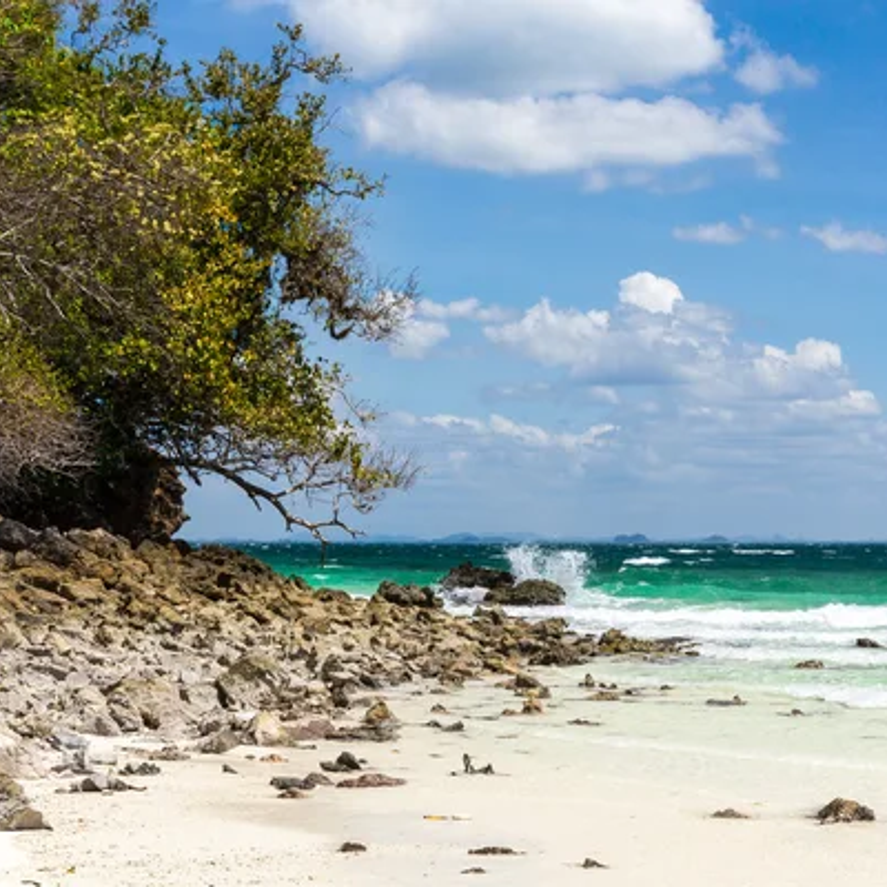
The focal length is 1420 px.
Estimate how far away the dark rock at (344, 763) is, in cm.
1202.0
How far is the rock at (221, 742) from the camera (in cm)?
1273.4
